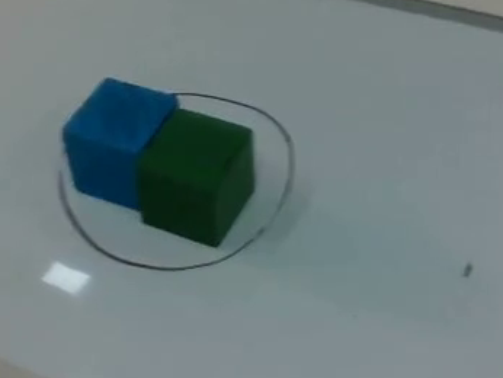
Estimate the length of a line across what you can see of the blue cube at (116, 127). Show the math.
Actual size ≈ 6.8 cm
Edges: (91, 195), (133, 84)
Size in the image = √((133 - 91)² + (195 - 84)²) = 119 px
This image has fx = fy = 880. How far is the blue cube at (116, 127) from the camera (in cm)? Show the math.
Depth = focal length × actual size / size in the image = 880 × 6.8 / 119 = 50.3 cm
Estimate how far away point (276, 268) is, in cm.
48.5
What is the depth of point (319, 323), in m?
0.459
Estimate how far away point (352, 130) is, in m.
0.555
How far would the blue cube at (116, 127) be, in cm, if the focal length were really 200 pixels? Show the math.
Depth = focal length × actual size / size in the image = 200 × 6.8 / 119 = 11.4 cm
